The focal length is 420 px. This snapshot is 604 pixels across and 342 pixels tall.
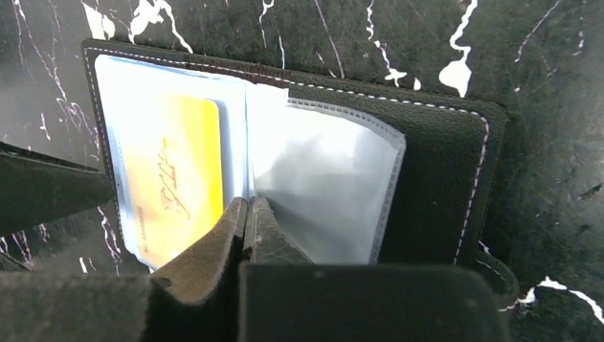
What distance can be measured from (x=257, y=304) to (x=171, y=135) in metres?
0.13

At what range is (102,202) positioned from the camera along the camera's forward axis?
178 mm

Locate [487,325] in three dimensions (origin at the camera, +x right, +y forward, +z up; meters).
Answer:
(0.014, 0.033, -0.012)

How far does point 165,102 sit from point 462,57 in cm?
9.9

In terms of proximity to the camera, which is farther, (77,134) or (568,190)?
(77,134)

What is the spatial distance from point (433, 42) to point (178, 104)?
0.09m

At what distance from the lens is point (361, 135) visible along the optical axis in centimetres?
11.5

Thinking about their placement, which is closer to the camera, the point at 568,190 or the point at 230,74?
the point at 568,190

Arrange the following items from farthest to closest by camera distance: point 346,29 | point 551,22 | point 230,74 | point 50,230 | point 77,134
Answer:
point 50,230, point 77,134, point 230,74, point 346,29, point 551,22

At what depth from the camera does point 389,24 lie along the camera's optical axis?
0.11m

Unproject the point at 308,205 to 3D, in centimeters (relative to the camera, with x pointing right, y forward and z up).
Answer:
(0.2, 13.0, -1.1)

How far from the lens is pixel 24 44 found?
0.20 m

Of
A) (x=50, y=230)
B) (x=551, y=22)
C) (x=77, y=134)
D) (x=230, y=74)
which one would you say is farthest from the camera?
(x=50, y=230)

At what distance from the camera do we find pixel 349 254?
12.8 cm

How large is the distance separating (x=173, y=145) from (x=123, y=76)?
3.5 cm

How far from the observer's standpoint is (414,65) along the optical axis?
108mm

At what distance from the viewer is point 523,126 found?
100 mm

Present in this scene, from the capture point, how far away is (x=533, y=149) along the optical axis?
0.10 m

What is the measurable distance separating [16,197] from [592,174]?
194mm

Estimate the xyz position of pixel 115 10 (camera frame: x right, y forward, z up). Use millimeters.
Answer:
(-74, 156, 63)

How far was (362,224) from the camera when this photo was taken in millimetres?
123

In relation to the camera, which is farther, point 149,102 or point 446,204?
point 149,102
